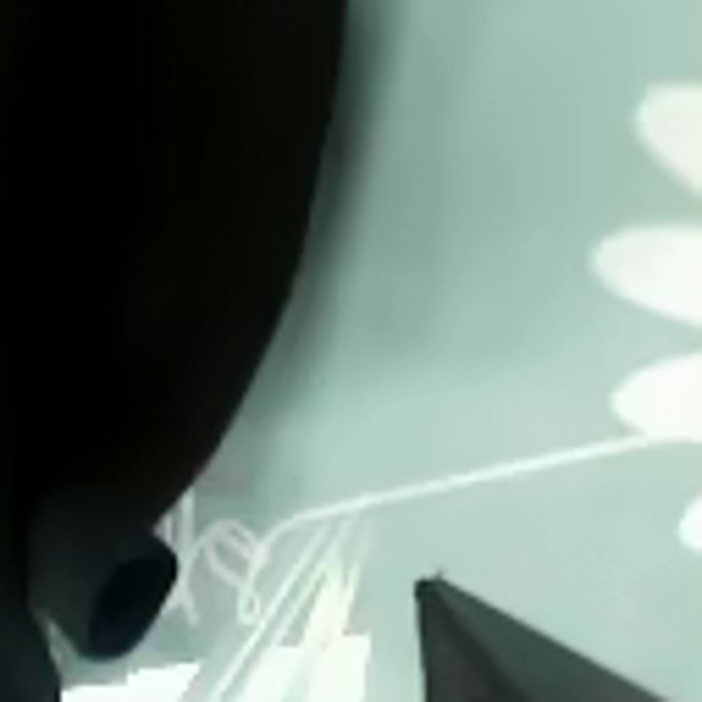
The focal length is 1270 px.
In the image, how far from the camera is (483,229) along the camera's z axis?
19.3cm

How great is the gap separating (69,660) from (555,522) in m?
0.12

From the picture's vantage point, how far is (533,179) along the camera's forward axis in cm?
18.7

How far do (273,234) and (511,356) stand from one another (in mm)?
42

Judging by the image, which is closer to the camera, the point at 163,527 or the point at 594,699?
the point at 594,699

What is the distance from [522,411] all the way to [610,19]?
6.1 cm

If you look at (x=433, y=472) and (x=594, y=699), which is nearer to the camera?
(x=594, y=699)

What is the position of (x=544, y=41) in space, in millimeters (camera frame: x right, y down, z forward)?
(26, -42, 178)

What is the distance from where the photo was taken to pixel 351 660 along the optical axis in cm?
24.1

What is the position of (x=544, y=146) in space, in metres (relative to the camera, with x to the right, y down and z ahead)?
(0.027, -0.029, 0.184)

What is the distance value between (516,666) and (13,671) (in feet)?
0.46

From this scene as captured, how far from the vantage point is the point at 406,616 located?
0.23 meters

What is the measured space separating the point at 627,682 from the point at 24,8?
133 millimetres

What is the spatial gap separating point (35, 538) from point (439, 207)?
111mm

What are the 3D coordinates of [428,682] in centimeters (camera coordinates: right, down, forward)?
(1.1, 5.0, 19.4)

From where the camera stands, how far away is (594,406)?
7.90 inches

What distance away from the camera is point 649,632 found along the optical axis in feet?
0.71

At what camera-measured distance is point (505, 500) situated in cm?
21.3

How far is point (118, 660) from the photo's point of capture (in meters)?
0.26

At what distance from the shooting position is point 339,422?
0.713 feet
